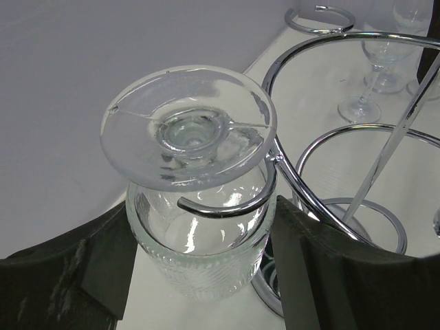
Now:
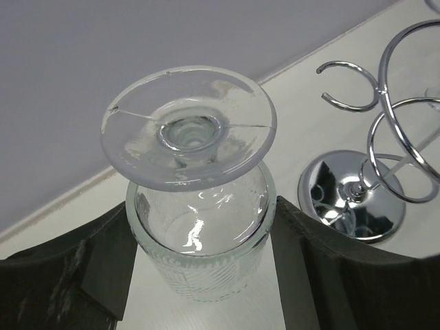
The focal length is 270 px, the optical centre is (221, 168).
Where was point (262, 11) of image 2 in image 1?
[135, 79]
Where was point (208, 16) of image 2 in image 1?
[58, 104]
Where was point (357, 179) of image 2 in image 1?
hidden
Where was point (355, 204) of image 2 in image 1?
hidden
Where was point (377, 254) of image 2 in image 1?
on the gripper
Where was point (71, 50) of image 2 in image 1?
out of view
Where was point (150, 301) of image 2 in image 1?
out of view
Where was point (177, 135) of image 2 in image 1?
moved
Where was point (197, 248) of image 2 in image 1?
moved
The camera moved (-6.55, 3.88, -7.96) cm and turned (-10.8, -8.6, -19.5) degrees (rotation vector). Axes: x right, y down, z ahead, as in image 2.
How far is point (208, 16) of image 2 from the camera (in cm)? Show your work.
Same point in image 1: (58, 104)
Lens distortion: small
Corrected for the turn = (58, 104) rotated by (10.8, 8.6, 19.5) degrees = (137, 9)
Disparity in x = 137 - 208 = -71 px
Pixels from centre = 137 - 221 = -84 px
Depth = (focal length × move right - pixels from centre × move ahead) / disparity = (270 × (-6.55) - (-84) × (-7.96)) / (-71) = (-1768.5 - 668.64) / (-71) = -2437.14 / (-71) = 34.3 cm
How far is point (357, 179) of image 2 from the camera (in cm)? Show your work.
Same point in image 1: hidden, so can't triangulate
Depth by eye ≈ 38.5 cm
